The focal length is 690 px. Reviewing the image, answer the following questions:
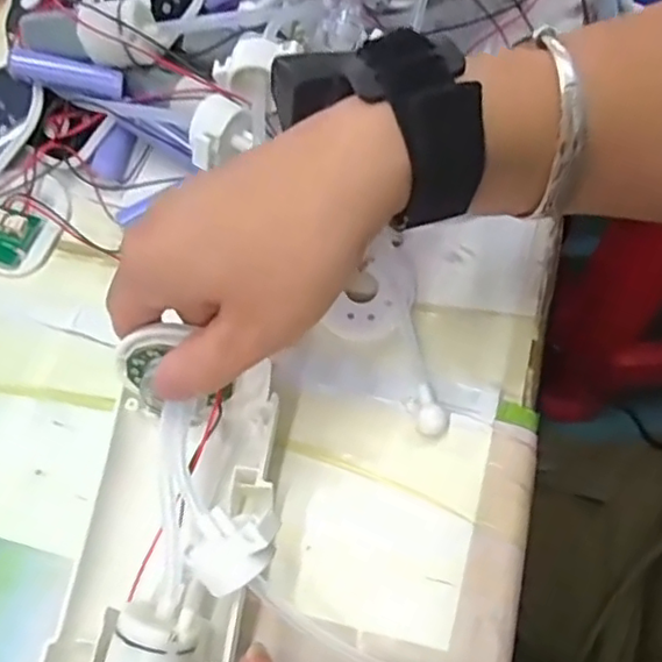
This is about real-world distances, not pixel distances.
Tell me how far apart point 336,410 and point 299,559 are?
6.7cm

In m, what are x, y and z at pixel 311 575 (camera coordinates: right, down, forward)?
(-0.008, 0.098, 0.267)

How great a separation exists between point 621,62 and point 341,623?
0.226m

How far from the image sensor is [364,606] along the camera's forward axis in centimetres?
26.0

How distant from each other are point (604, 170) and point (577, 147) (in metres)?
0.033

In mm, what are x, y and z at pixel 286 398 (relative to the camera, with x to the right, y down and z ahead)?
(-19, 31, 304)

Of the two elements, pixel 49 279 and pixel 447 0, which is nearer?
pixel 49 279

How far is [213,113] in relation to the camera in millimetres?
314

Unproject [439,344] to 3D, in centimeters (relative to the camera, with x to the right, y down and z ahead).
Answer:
(5.0, 0.7, 31.7)

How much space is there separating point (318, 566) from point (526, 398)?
0.119m

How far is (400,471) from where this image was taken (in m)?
0.286

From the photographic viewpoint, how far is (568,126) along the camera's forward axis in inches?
8.95

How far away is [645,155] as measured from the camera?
25.3 centimetres

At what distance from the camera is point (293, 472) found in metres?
0.289

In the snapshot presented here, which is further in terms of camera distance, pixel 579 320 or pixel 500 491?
pixel 579 320

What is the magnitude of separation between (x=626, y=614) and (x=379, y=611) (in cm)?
18.4

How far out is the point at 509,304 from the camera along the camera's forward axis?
332mm

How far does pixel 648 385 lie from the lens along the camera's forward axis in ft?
3.152

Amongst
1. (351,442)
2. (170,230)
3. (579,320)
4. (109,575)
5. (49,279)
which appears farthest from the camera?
(579,320)

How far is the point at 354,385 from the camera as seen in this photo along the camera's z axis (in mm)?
306

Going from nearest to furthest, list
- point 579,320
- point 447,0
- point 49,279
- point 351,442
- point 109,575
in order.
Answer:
point 109,575
point 351,442
point 49,279
point 447,0
point 579,320

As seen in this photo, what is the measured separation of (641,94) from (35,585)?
0.291 m

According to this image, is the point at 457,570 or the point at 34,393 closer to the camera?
the point at 457,570
